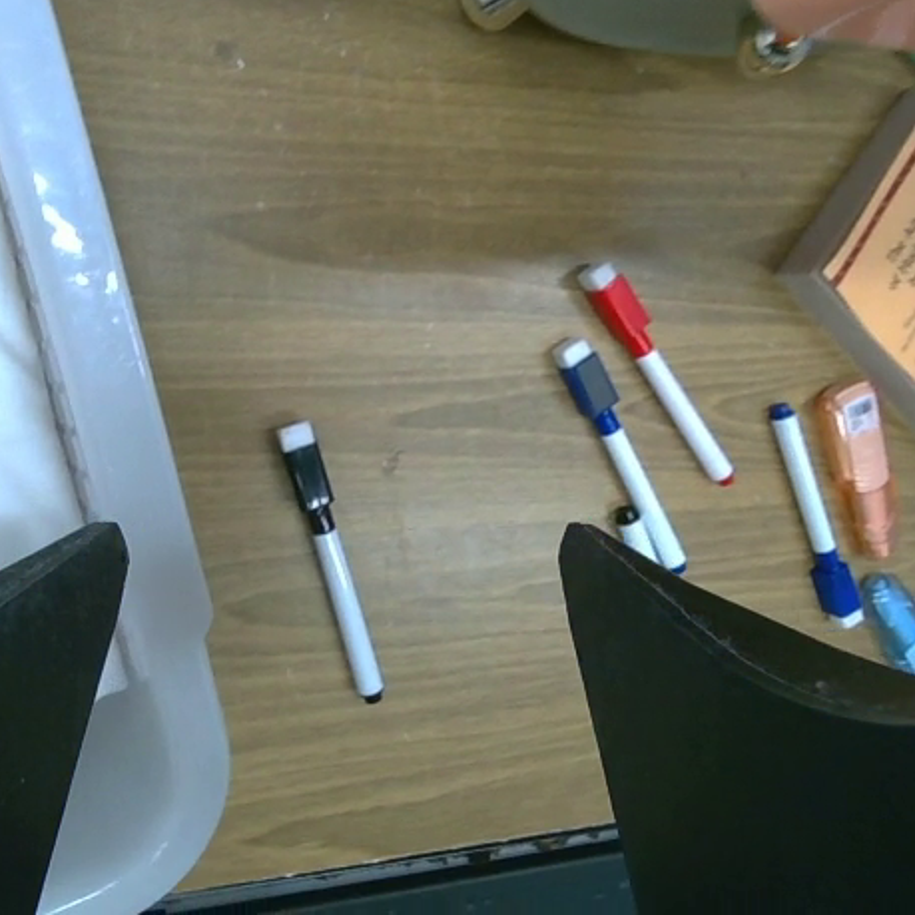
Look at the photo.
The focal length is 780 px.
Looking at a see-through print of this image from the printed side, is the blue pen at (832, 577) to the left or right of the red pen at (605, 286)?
right
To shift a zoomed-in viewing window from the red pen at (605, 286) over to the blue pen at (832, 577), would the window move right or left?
right
